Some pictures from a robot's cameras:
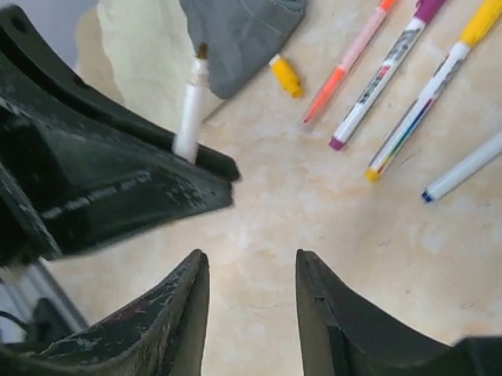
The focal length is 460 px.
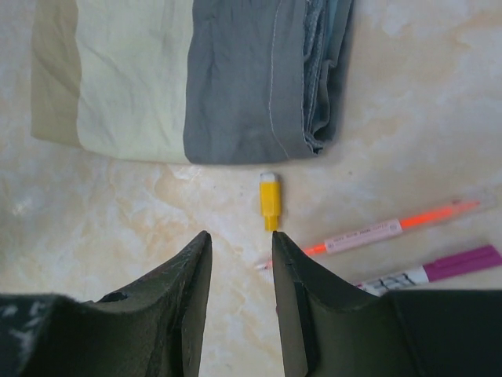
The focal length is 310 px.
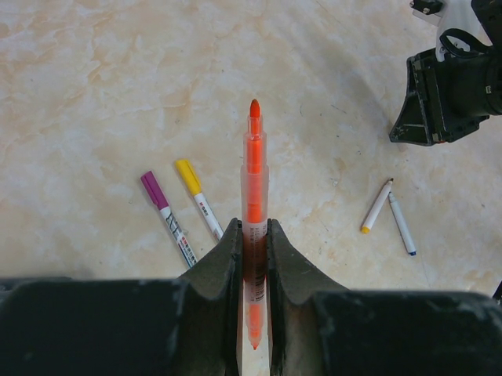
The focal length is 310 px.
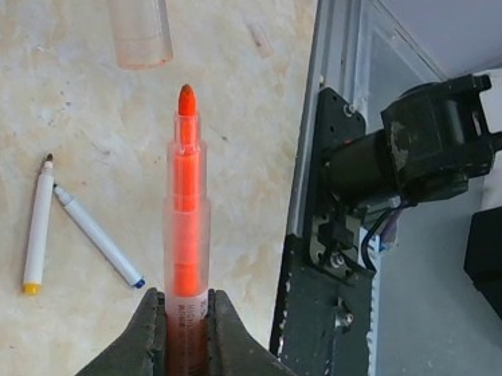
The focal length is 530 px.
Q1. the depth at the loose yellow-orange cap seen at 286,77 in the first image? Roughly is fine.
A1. I'd estimate 354 mm.

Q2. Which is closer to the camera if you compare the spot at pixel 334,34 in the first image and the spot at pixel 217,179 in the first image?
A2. Should be the spot at pixel 217,179 in the first image.

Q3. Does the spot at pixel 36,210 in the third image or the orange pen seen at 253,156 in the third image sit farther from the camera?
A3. Farther: the spot at pixel 36,210 in the third image

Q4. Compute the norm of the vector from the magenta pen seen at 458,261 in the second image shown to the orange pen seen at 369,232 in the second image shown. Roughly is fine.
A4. Just about 51 mm.

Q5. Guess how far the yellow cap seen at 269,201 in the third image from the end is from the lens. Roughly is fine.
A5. 215 mm from the camera.

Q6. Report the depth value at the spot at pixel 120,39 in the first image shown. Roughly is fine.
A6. Depth: 483 mm.

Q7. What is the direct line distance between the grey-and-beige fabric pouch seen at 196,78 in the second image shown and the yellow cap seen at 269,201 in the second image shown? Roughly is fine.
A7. I'd say 102 mm.

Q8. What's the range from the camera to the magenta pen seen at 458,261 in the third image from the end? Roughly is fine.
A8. 176 mm or so.

